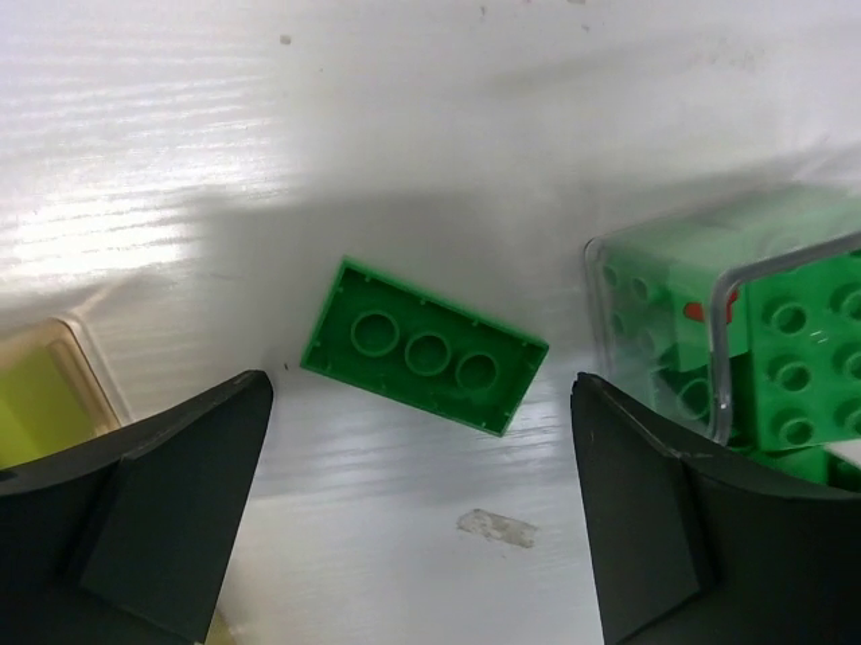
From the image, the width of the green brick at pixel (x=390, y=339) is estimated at three centimetres.
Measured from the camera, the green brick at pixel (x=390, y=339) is fifteen centimetres away.
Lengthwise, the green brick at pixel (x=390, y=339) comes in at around seven centimetres.
